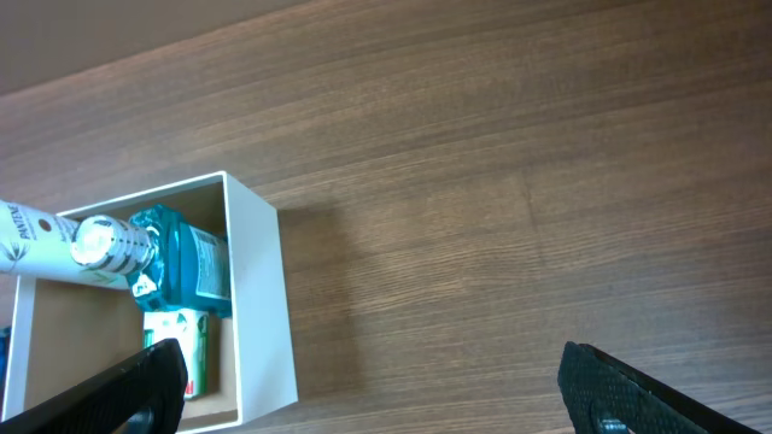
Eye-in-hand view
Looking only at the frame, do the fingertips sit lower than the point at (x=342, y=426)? No.
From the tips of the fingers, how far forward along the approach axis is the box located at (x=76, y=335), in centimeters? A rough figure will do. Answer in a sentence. Moving straight along its axis, the tool tip reaches the level of the box located at (x=76, y=335) after 20 cm.
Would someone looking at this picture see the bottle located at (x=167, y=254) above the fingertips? Yes.
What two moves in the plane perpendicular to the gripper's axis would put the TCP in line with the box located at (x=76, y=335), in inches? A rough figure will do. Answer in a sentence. In the end effector's frame, pointing the fingers straight at the box located at (x=76, y=335) calls for a shift of 11 in left and 7 in down.
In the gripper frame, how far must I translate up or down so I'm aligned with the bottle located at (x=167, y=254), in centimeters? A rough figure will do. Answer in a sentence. The gripper's vertical error to the bottle located at (x=167, y=254), expressed in its own frame, is 6 cm down.
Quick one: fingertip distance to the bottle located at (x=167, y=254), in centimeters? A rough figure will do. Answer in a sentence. Measured at the fingertips, my distance to the bottle located at (x=167, y=254) is 22 cm.
